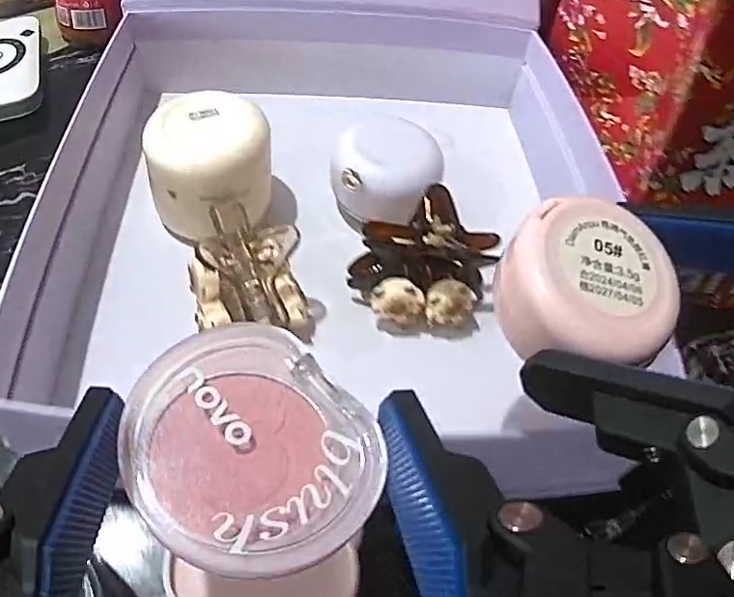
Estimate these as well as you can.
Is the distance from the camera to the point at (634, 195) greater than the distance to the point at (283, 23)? No.
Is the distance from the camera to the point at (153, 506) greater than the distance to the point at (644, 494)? No.
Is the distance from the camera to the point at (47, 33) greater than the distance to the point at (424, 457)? Yes.
